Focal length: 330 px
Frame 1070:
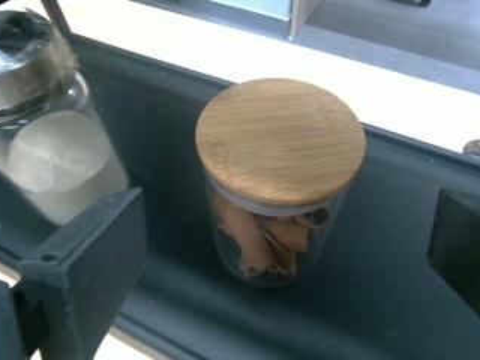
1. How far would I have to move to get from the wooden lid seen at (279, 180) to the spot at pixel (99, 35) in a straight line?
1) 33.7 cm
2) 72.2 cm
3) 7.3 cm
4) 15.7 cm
1
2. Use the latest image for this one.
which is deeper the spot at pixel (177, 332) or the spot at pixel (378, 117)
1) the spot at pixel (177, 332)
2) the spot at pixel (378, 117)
2
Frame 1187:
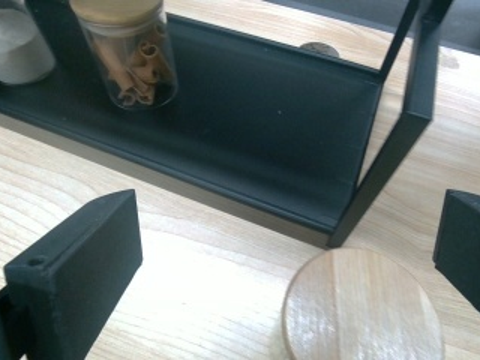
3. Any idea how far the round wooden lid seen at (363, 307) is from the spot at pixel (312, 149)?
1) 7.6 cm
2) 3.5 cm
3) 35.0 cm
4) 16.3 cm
4
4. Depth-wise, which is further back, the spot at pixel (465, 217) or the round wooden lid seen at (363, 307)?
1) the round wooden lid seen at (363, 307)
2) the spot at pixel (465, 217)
1
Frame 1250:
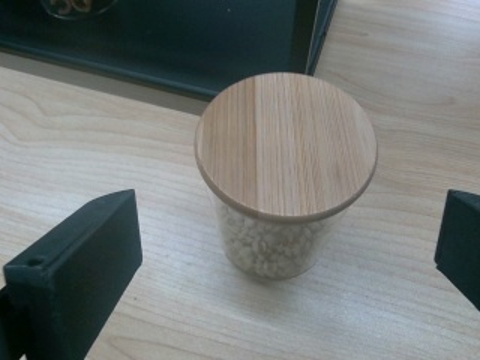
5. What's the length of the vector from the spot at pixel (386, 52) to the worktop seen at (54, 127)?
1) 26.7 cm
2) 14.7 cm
1
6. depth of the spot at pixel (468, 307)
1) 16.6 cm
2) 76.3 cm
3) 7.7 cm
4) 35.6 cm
1
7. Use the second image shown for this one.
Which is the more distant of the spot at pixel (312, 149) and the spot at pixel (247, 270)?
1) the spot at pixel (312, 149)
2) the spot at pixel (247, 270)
1
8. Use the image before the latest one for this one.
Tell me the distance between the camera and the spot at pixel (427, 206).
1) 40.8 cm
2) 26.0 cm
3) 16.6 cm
2
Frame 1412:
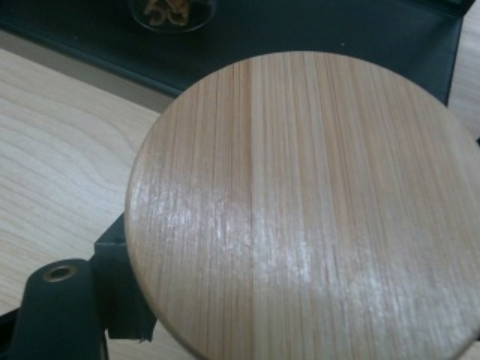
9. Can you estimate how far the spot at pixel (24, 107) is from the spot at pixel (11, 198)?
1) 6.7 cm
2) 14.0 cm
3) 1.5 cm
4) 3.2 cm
1
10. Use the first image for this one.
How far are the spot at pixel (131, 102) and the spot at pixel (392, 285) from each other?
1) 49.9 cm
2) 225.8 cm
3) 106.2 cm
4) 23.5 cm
4
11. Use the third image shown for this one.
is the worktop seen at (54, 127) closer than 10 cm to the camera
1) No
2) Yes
1
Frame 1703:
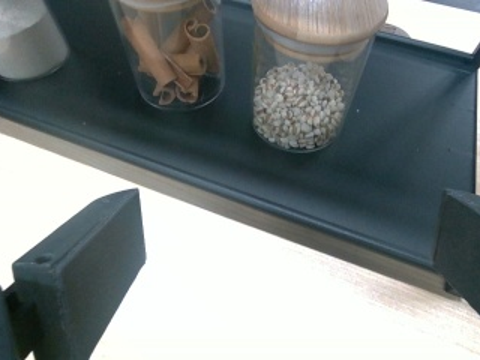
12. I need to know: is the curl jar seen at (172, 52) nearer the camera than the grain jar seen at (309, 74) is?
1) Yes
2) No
2
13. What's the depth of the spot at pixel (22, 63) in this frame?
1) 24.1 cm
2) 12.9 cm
1
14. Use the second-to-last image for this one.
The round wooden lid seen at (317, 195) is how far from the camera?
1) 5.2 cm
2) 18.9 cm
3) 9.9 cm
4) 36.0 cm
1
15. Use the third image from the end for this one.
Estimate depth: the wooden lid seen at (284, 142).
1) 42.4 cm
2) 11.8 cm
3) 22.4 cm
2
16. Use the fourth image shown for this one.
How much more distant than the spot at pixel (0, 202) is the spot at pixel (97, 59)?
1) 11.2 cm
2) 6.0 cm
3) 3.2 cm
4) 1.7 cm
3
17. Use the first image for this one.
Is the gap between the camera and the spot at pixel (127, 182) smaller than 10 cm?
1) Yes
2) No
2
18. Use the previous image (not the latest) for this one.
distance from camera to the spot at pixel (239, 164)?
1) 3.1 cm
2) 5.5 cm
2
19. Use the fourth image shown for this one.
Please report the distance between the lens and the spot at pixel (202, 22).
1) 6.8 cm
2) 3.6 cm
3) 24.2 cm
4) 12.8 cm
3
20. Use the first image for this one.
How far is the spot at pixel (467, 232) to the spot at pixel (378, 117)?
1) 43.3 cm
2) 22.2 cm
2
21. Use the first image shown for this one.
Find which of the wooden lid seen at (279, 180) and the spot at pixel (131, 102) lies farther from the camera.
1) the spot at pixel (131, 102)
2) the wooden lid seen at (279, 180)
1
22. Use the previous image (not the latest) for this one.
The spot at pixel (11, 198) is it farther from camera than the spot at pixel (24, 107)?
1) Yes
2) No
2
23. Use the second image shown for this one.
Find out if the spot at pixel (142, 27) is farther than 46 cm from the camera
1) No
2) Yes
1
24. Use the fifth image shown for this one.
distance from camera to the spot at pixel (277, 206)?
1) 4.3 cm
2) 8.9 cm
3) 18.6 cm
3
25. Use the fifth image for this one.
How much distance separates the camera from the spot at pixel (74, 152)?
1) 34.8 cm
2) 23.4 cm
2
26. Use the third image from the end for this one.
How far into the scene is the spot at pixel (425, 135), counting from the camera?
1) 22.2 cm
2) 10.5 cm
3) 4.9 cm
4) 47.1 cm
1
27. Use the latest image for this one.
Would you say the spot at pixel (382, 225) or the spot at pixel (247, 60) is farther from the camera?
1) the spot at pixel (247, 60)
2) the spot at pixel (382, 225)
1
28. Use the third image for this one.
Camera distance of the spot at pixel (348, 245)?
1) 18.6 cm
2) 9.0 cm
1
